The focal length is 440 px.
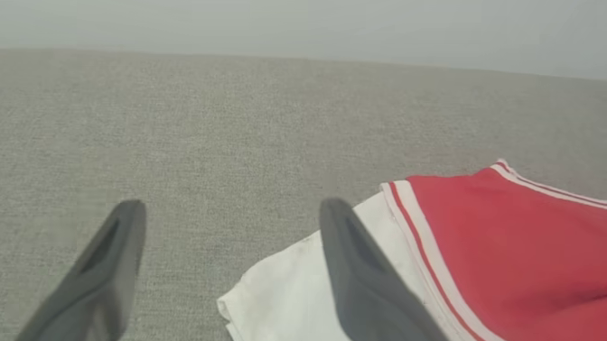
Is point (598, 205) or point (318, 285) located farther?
point (598, 205)

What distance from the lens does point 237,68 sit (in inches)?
16.79

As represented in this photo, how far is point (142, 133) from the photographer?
311 millimetres

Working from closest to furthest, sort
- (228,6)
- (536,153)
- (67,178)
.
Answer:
(67,178)
(536,153)
(228,6)

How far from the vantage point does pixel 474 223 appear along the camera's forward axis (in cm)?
26.4

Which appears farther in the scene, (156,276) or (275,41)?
(275,41)

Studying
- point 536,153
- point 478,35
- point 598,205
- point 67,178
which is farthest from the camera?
point 478,35

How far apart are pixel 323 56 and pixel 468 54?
0.679 feet

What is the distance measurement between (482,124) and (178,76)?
26.5 centimetres

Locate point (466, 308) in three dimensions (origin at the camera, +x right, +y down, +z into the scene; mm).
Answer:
(76, 65, 218)

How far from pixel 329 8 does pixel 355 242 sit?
55.6 cm

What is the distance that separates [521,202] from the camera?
284 millimetres

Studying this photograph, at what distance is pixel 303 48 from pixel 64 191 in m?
0.44

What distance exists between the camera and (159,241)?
9.24 inches

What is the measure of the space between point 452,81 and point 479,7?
231mm

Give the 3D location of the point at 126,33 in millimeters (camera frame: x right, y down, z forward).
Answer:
(-241, -187, 581)

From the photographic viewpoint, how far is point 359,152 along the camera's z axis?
322 mm

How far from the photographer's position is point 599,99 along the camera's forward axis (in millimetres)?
460

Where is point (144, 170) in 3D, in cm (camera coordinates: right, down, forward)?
(-10.3, 0.0, 27.8)

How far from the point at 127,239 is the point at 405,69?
42.3cm

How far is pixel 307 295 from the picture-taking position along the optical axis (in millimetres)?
219

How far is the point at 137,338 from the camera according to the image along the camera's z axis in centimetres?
19.3

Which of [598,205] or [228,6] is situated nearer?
[598,205]
